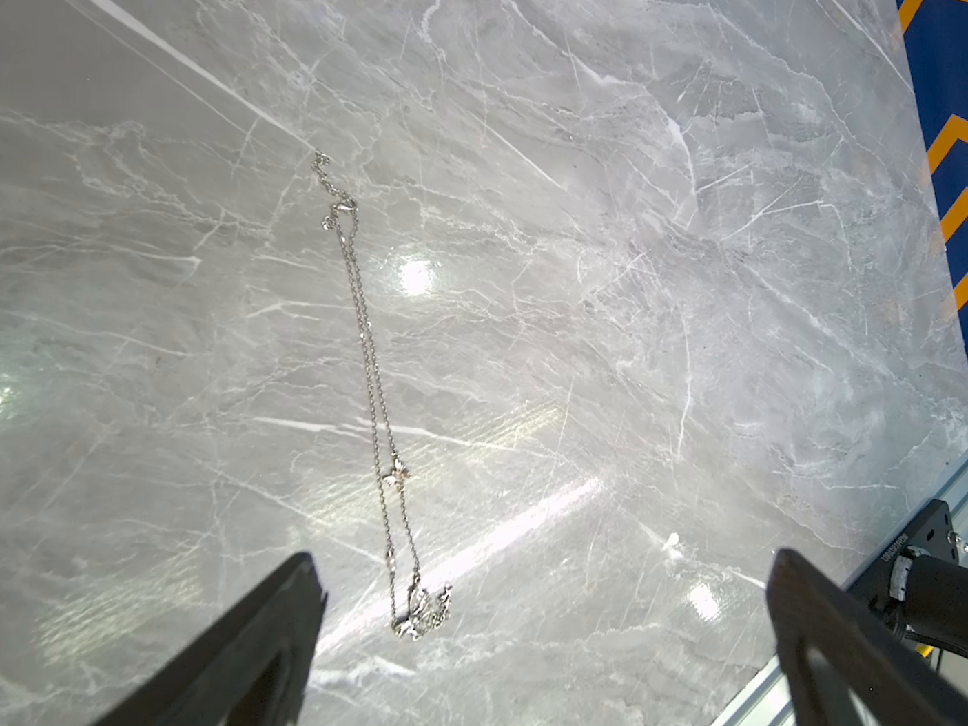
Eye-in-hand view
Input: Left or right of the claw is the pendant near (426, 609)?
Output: Looks like left.
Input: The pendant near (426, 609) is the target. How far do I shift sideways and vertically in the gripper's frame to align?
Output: Go 5.9 centimeters left and 13.4 centimeters down.
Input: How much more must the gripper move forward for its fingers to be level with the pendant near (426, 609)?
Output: About 7.8 centimeters.
